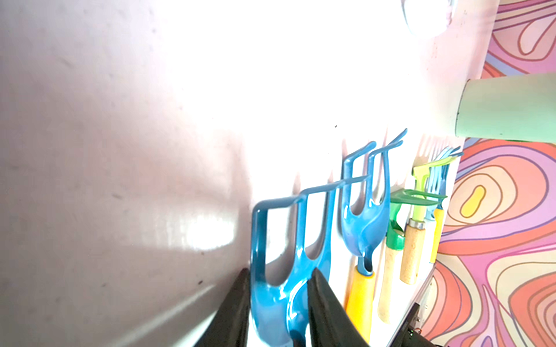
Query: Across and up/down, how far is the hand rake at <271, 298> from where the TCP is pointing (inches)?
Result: left 0.1 inches / down 0.7 inches
